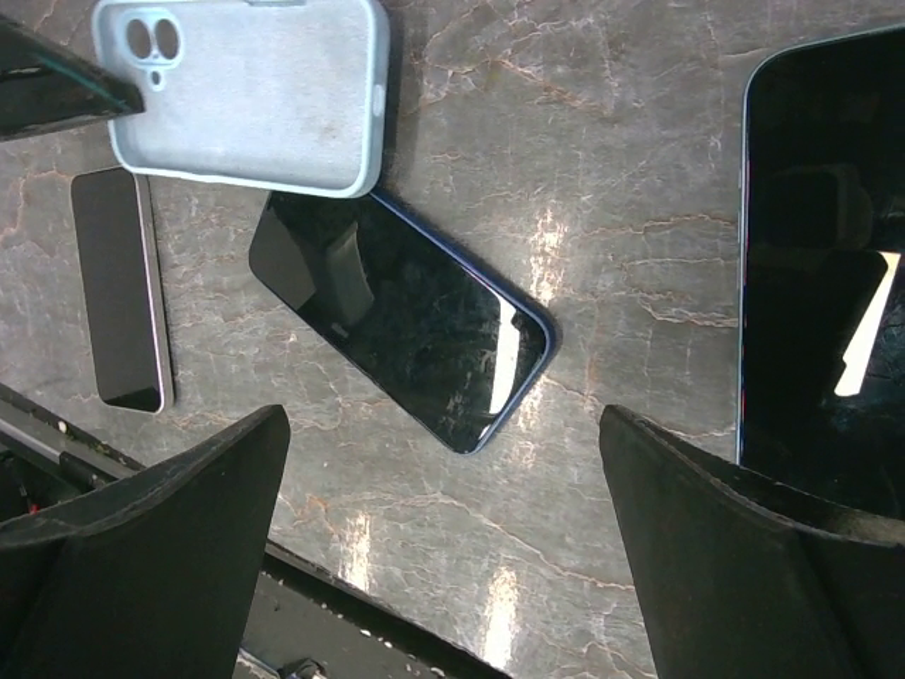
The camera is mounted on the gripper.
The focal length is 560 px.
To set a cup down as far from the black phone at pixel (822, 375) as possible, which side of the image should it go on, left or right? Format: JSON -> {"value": "left"}
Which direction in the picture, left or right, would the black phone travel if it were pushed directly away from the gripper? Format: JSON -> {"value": "right"}
